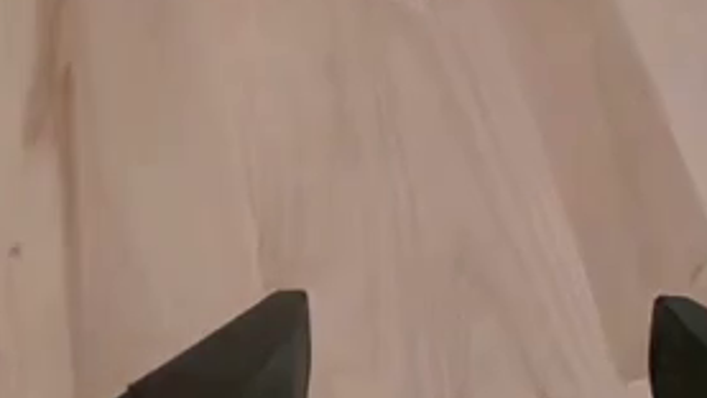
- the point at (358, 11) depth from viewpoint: 28 centimetres
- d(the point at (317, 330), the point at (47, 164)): 9 centimetres
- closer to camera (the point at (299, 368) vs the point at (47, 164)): the point at (299, 368)
